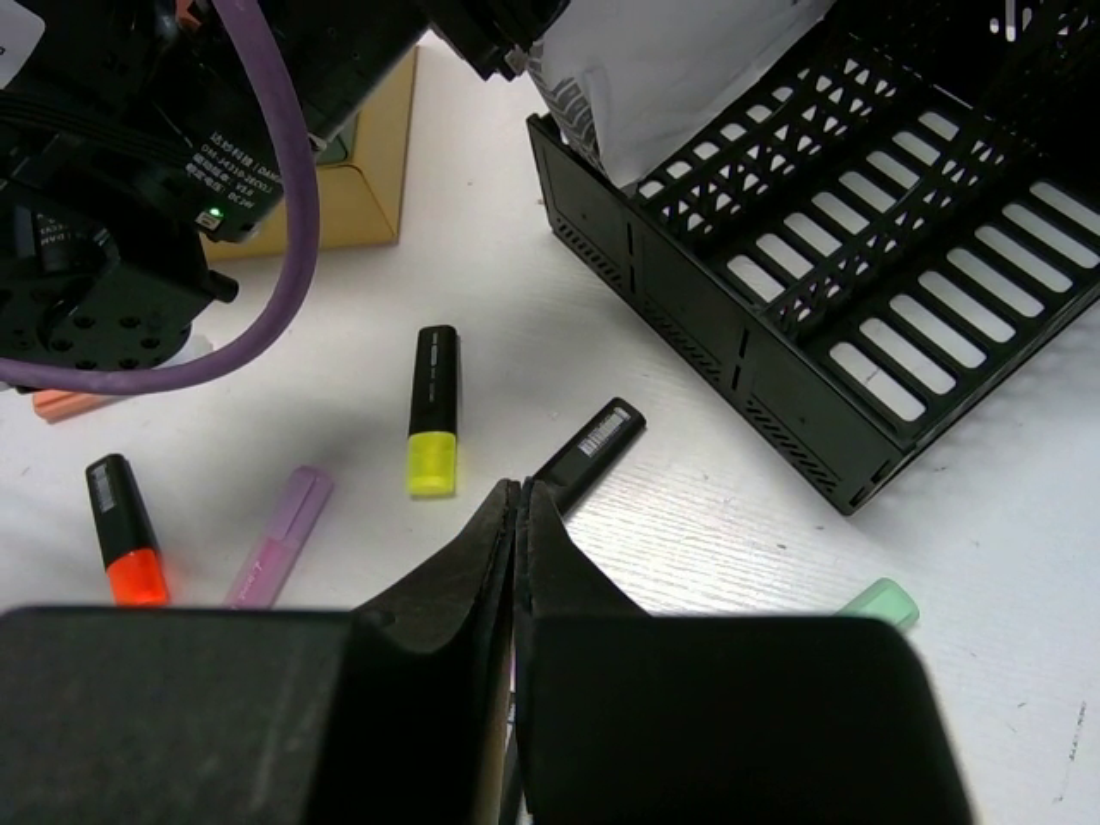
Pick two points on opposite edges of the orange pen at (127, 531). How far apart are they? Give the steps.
True size ≈ 2.9 cm
Edge pixels: (98, 538), (150, 527)
Apparent size = √((150 − 98)² + (538 − 527)²) = 53 px
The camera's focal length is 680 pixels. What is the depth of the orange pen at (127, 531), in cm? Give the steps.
Depth = focal length × true size ÷ apparent size = 680 × 2.9 ÷ 53 = 37.2 cm
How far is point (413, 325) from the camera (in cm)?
42.8
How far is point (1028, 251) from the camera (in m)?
0.384
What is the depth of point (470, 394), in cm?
40.3
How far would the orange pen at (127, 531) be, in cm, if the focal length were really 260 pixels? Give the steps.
Depth = focal length × true size ÷ apparent size = 260 × 2.9 ÷ 53 = 14.2 cm
